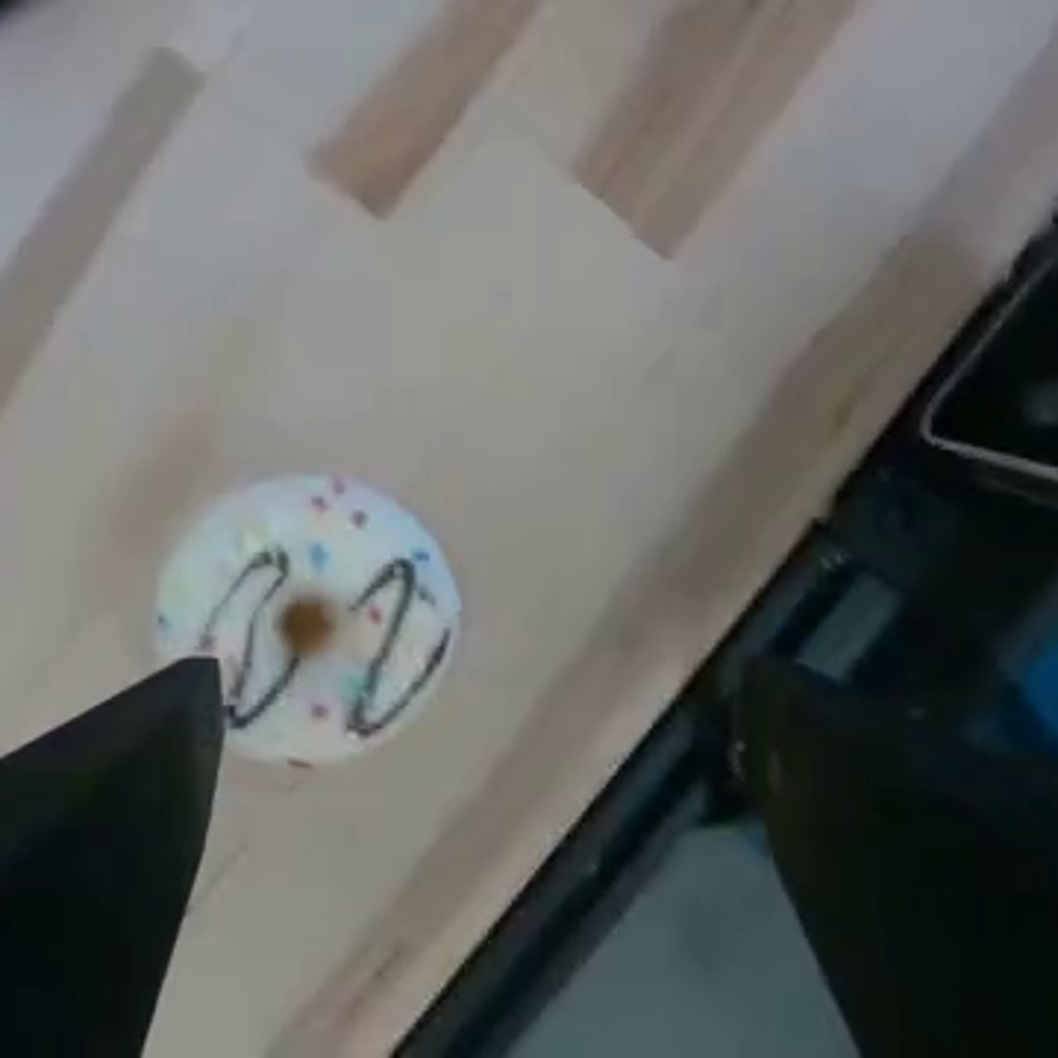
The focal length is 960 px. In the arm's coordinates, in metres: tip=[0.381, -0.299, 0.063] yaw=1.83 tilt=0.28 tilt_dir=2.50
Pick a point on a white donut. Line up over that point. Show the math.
White donut: at (307, 542)
Where the gripper would land: (384, 586)
Offset right in the picture ≈ -0.013 m
Offset up in the picture ≈ 0.009 m
Picture right, in the arm's axes = (cos(yaw), sin(yaw)) = (cos(1.83), sin(1.83)) = (-0.256, 0.967)
Picture up, in the arm's axes = (-sin(yaw), cos(yaw)) = (-0.967, -0.256)
Move = offset right × picture right + offset up × picture up = -0.013 × (-0.256, 0.967) + 0.009 × (-0.967, -0.256) = (-0.005, -0.015) m
Target = tip + move = (0.381, -0.299) + (-0.005, -0.015) = (0.376, -0.314) m
Distance to move = √((-0.005)² + (-0.015)²) = 0.016 m
Lined up to begin with (within 0.02 m)? 0.016 < 0.02, so yes
